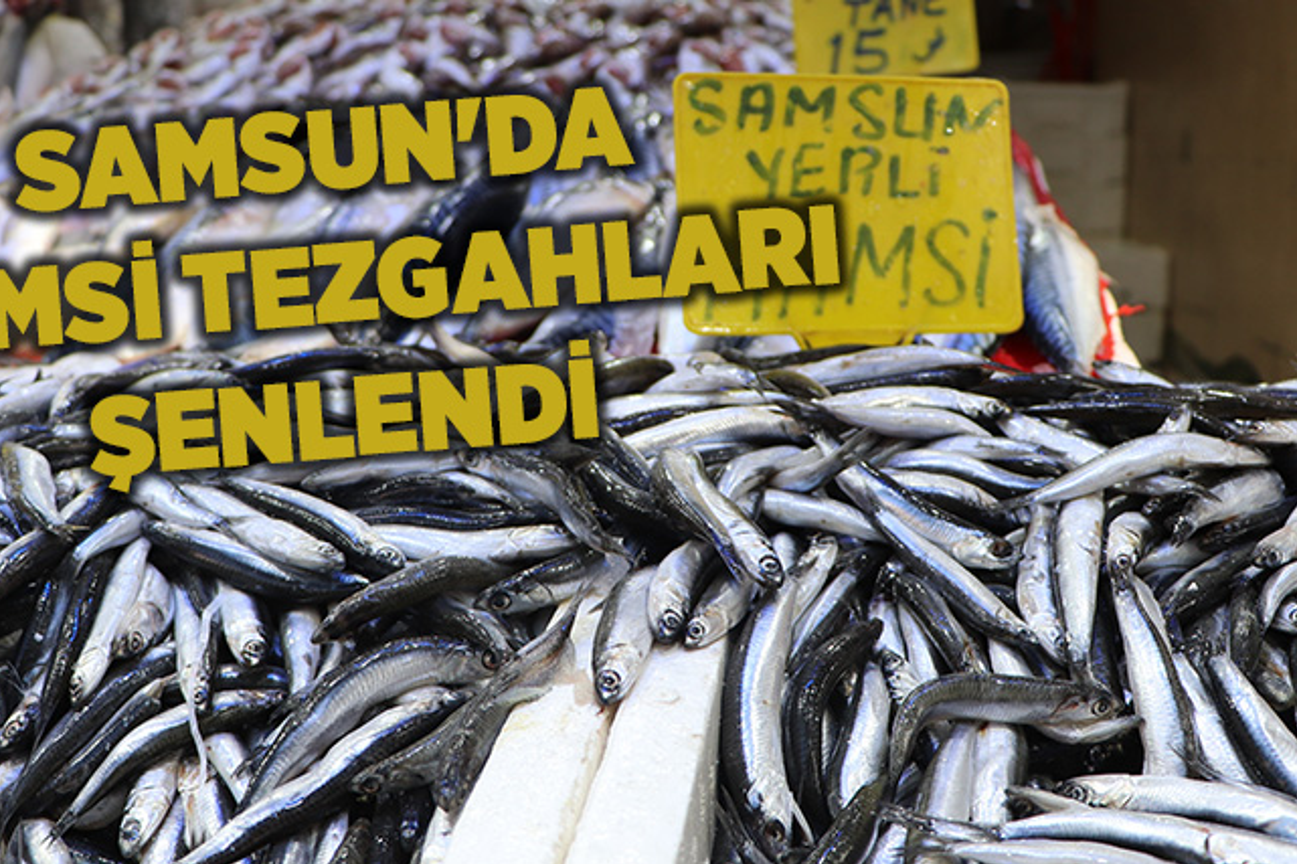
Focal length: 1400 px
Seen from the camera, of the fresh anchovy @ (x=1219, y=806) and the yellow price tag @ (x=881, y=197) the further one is the yellow price tag.
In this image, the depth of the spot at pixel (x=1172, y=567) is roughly 23.8 inches.
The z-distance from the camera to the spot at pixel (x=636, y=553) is 24.2 inches.
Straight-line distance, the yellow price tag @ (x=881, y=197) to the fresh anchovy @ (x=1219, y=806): 14.1 inches.
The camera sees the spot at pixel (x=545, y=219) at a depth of 36.5 inches.
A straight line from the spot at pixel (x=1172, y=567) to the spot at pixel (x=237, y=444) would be 16.9 inches long.
